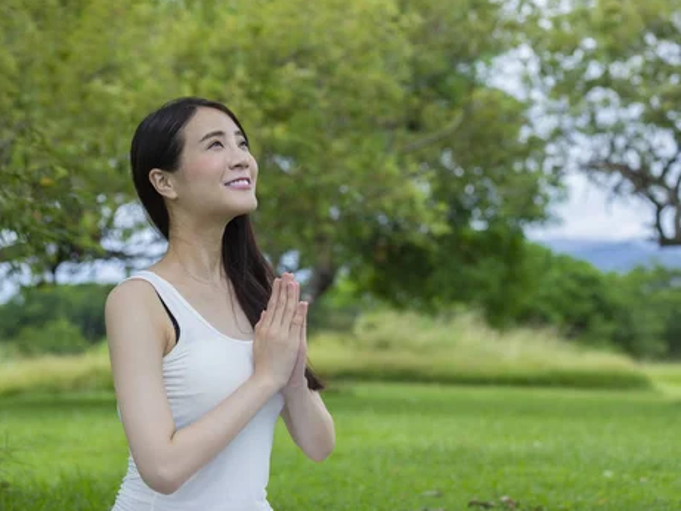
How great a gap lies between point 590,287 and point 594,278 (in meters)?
0.50

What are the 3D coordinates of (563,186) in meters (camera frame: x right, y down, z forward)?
(4.66, -1.44, 26.24)

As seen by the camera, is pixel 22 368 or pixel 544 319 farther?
pixel 544 319

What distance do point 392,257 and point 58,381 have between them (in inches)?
314

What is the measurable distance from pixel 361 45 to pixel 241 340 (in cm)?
1683

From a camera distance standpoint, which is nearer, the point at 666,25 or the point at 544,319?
the point at 666,25

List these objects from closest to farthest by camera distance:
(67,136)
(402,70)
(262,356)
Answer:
(262,356) < (67,136) < (402,70)

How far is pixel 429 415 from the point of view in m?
18.7

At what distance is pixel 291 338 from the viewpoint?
2.79 metres

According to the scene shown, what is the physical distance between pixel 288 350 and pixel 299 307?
0.10 meters

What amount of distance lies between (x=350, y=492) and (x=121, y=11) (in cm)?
1340

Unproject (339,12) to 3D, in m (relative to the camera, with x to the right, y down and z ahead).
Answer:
(-0.02, -3.74, 19.39)

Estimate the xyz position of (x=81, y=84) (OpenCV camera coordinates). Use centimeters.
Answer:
(-403, -266, 1971)

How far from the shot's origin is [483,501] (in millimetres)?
9122

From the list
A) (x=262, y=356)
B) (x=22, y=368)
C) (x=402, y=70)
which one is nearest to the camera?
(x=262, y=356)

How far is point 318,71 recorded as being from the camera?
64.3ft

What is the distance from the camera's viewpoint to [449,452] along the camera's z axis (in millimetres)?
12975

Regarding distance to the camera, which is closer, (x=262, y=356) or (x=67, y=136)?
(x=262, y=356)

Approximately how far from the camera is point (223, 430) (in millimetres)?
2687

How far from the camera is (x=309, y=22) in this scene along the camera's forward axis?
62.3 feet

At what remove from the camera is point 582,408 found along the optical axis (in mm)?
21160

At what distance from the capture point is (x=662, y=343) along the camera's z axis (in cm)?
4946

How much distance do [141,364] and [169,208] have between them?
0.52 m
